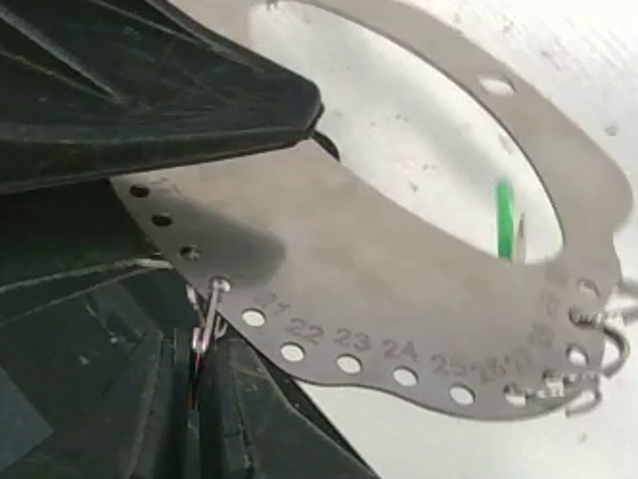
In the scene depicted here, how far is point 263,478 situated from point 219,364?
40 millimetres

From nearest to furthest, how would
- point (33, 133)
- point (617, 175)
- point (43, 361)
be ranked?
point (33, 133) → point (617, 175) → point (43, 361)

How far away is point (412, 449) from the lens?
1.424 feet

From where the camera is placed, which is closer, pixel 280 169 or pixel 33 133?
pixel 33 133

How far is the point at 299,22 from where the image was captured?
0.401m

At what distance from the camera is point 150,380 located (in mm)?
111

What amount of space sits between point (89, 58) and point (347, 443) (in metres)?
0.319

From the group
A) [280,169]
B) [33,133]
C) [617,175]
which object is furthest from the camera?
[617,175]

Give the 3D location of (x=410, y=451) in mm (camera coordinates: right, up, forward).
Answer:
(46, -108, 434)

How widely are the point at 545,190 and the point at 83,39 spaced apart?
11.00 inches

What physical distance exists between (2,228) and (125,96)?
0.044 metres

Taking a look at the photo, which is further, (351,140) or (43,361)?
(43,361)

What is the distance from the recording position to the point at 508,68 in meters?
0.390

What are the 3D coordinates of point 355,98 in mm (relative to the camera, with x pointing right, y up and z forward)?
(16, 67, 404)

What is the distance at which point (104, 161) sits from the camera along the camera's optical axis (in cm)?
14.7

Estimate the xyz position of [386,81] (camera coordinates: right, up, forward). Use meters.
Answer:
(0.030, 0.074, 0.399)

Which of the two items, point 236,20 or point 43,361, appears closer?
point 236,20

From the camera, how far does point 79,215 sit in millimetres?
176

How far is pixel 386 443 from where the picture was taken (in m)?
0.436

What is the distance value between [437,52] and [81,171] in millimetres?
275

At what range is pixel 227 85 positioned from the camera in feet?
0.522

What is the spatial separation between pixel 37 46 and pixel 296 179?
68 mm

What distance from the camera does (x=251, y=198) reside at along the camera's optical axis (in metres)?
0.188
